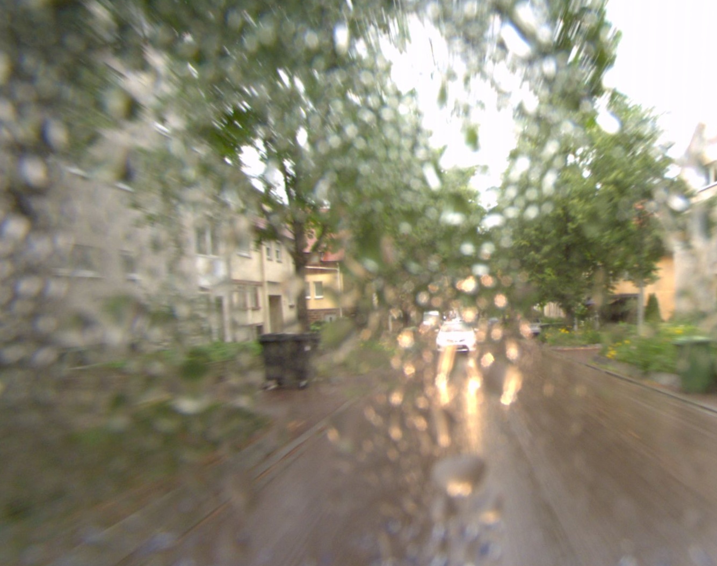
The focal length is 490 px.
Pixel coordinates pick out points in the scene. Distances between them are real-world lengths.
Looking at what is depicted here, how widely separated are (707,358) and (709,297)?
59.0ft

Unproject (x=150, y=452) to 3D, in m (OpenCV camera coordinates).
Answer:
(-1.97, 1.70, 5.22)

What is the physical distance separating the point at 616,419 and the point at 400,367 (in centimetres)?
1030

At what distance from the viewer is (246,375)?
51.1 feet

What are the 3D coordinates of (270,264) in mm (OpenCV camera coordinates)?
(-4424, -860, 28547)

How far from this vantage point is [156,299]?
50.6ft

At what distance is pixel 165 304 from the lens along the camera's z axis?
15850 millimetres

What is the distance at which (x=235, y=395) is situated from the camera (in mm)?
12181

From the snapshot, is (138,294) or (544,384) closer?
(544,384)

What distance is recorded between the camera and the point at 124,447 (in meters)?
5.57

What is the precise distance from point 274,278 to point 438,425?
73.2 ft

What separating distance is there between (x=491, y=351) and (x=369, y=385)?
37.8 feet

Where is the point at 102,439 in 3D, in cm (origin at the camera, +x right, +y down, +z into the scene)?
(-273, 177, 598)

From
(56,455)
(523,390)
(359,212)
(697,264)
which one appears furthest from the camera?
(697,264)

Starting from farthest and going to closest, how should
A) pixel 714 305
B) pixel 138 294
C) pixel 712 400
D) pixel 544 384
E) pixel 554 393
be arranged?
1. pixel 714 305
2. pixel 138 294
3. pixel 544 384
4. pixel 554 393
5. pixel 712 400

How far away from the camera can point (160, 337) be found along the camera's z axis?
48.4ft

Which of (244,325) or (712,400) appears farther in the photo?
(244,325)

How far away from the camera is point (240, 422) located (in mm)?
7040

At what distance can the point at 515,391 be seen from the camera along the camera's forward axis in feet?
33.9

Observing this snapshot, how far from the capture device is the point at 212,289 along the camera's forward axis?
21244mm

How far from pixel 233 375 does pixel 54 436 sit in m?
10.7

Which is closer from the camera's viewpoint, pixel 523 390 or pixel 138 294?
pixel 523 390

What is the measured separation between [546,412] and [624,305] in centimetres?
2805
